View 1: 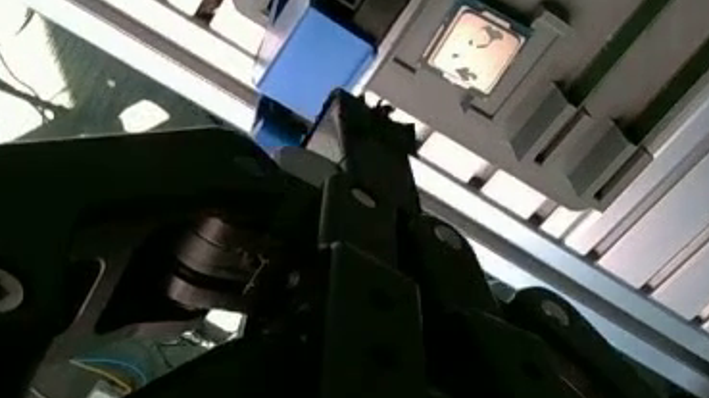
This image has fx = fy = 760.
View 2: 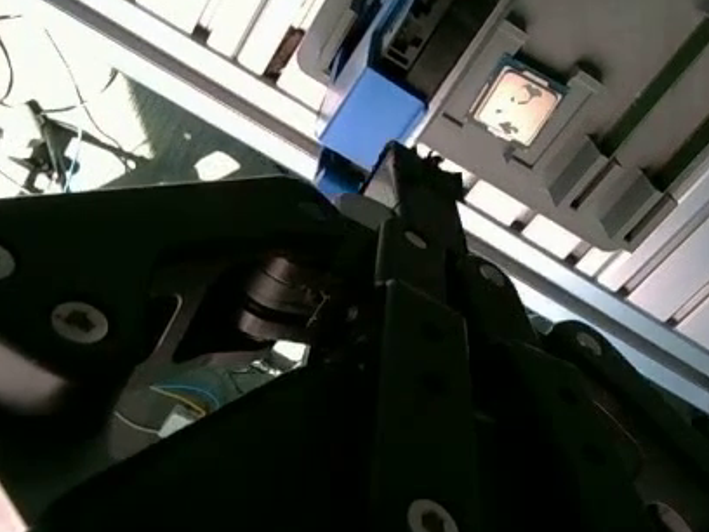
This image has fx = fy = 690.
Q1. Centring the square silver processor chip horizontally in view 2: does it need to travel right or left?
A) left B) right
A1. A

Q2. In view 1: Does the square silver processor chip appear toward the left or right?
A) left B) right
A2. B

